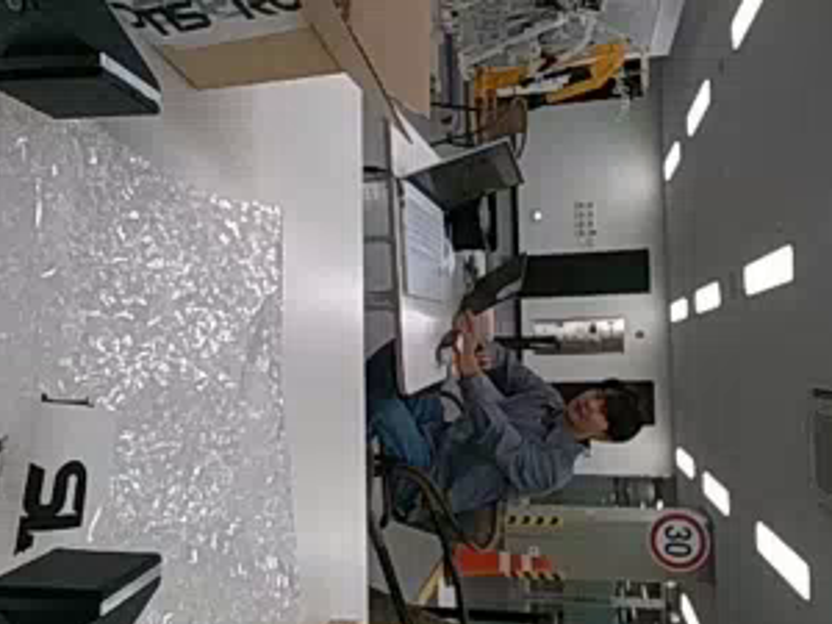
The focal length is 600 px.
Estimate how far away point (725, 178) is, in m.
6.434
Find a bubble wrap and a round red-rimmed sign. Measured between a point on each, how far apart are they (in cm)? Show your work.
Bubble wrap: at (115, 289), depth ≈ 24.7 cm
Round red-rimmed sign: at (680, 536), depth ≈ 456.5 cm
Difference in the image plane ≈ 247.3 cm
Depth difference = 456.5 - 24.7 = 431.8 cm
Straight-line distance = √(difference in the image plane² + depth difference²) = √(247.3² + 431.8²) = 497.6 cm
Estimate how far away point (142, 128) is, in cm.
34.5
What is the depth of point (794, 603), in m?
4.716
